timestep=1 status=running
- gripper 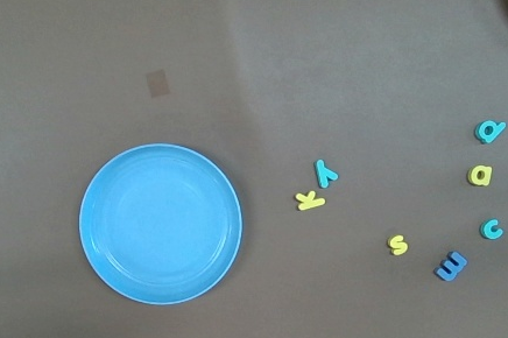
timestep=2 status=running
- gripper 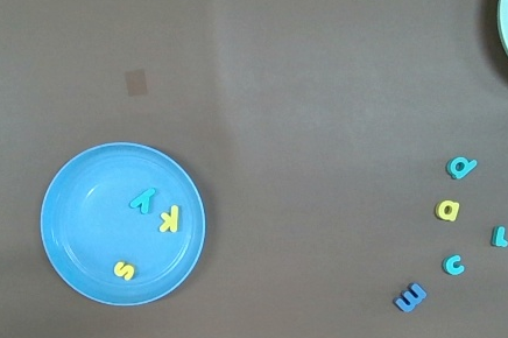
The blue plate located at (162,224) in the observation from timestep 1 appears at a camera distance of 57.0 centimeters.
